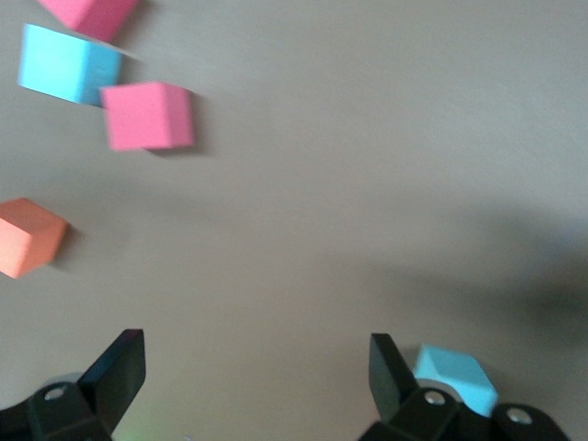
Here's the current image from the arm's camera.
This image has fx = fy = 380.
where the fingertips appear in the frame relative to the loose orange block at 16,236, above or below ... below
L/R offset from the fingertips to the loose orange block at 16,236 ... 10.8 in left
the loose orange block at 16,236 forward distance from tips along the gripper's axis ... 9.6 in
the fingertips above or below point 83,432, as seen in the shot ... above
